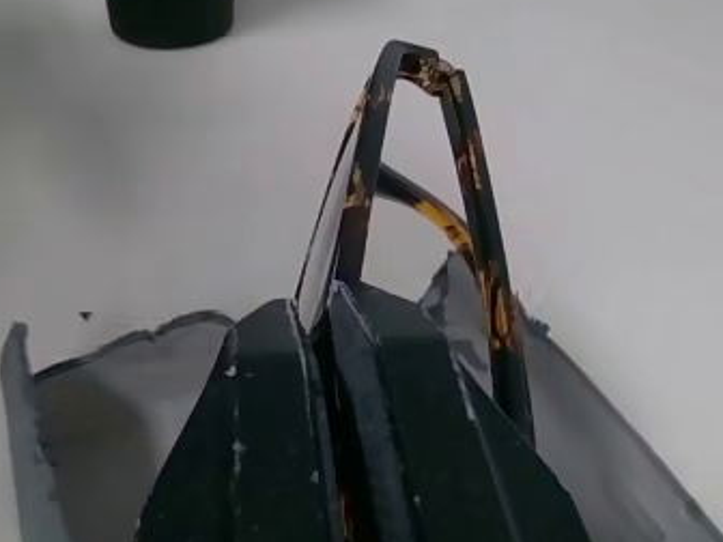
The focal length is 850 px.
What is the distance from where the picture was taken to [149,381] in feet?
0.68

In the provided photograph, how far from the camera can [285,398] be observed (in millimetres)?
70

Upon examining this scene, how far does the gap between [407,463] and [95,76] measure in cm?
32.8

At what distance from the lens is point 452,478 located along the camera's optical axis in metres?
0.06

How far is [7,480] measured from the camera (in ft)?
0.60

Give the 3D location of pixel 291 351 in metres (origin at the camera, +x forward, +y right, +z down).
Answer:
(0.076, -0.006, 0.007)

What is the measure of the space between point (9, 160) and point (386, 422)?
0.878 ft

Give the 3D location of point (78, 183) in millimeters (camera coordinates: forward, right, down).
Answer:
(287, -98, -31)

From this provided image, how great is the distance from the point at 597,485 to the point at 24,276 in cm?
16.5

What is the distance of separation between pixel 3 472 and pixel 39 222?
10.6cm

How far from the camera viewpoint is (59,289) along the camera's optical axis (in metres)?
0.24

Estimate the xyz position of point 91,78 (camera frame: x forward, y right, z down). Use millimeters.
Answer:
(352, -115, -83)

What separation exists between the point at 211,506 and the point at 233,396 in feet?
0.04

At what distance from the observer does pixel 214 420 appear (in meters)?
0.07

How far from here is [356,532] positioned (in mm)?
68

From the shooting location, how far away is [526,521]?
2.47 inches

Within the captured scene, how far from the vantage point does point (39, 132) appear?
314 mm
